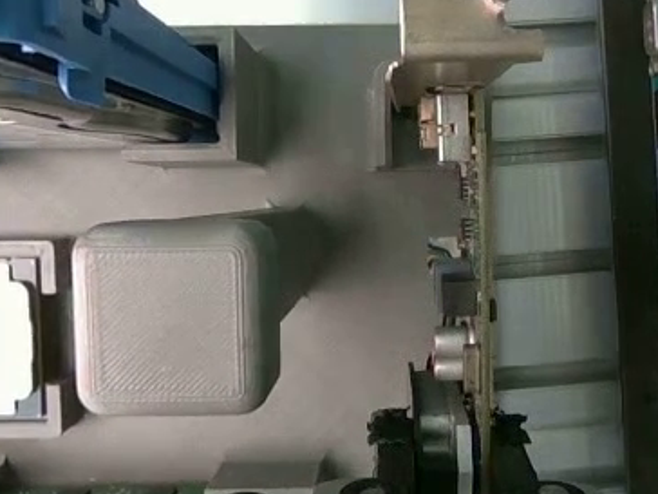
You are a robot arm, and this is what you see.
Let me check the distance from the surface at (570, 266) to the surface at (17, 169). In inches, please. About 7.6 inches
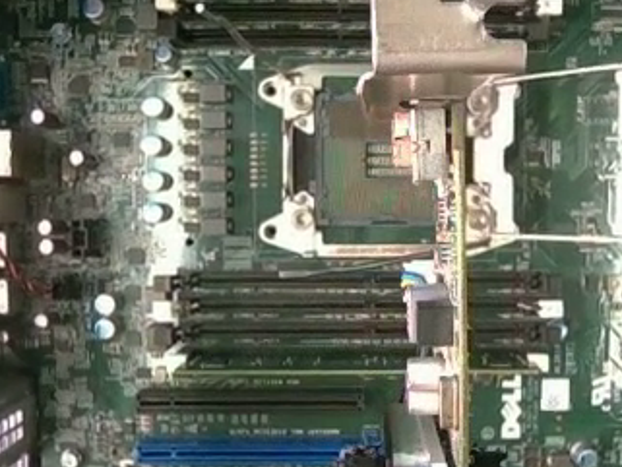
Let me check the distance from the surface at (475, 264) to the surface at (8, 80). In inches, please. About 7.8 inches
